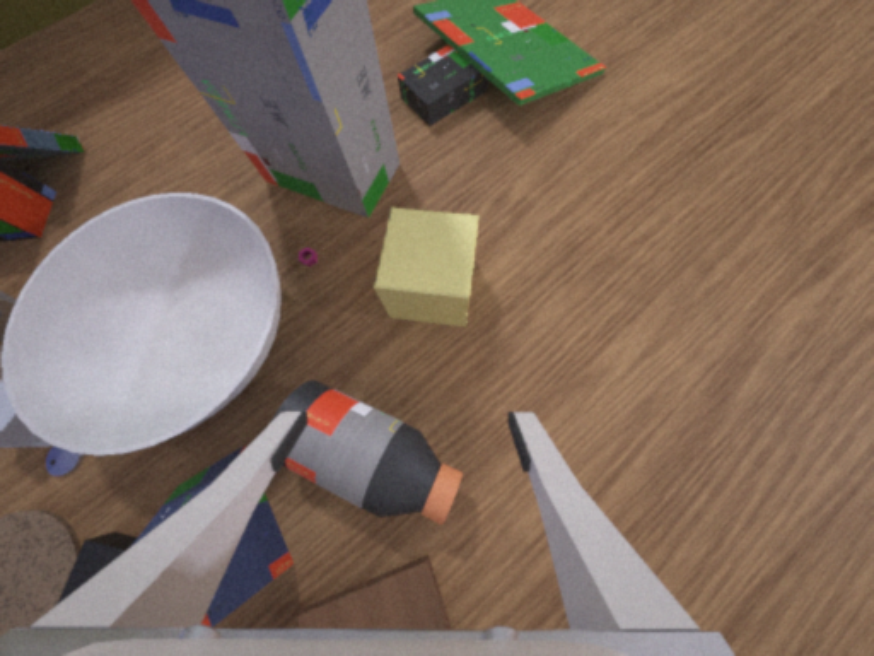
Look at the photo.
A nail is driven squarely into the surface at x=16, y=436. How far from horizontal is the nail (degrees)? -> 0°
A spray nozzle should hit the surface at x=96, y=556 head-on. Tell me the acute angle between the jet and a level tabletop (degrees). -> 90°
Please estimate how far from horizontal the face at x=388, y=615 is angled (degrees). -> 0°
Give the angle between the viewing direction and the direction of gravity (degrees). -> 18°
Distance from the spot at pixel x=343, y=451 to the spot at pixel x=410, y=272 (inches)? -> 4.3 inches
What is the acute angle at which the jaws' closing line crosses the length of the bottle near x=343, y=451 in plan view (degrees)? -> 24°
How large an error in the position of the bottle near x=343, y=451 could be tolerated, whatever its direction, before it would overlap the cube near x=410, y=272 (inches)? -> 2.5 inches
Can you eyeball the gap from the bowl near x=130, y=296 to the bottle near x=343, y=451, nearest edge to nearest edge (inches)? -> 1.0 inches
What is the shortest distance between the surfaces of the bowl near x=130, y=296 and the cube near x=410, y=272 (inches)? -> 2.4 inches
